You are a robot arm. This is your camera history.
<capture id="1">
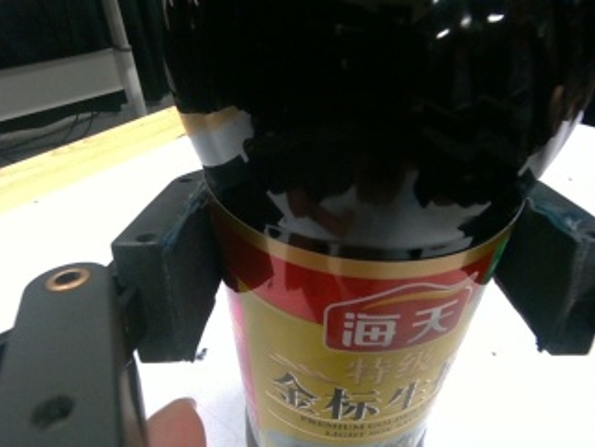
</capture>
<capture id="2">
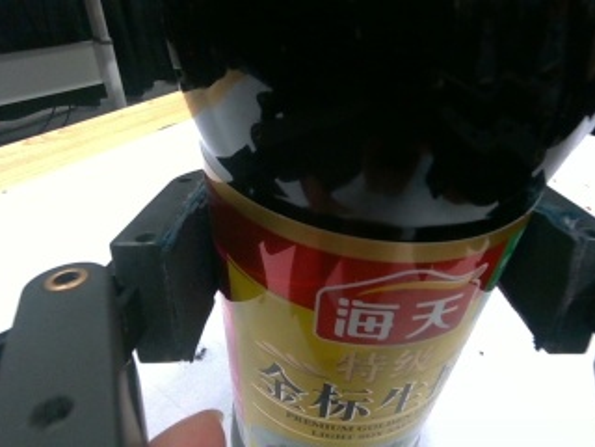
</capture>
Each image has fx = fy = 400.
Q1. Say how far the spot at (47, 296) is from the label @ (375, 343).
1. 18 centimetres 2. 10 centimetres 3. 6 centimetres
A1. 3. 6 centimetres

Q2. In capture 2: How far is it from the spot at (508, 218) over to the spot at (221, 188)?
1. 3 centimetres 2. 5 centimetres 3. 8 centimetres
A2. 2. 5 centimetres

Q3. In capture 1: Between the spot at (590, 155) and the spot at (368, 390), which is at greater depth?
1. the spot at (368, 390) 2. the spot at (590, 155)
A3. 2. the spot at (590, 155)

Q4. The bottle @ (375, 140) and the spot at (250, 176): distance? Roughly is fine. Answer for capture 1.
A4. 2 centimetres

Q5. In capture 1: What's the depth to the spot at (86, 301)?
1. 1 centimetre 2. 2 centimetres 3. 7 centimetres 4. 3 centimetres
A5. 3. 7 centimetres

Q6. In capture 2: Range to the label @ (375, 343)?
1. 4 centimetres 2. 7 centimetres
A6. 2. 7 centimetres

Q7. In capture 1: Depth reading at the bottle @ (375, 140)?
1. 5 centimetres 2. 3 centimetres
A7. 1. 5 centimetres

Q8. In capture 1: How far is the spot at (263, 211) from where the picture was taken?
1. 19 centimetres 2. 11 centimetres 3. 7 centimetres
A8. 3. 7 centimetres

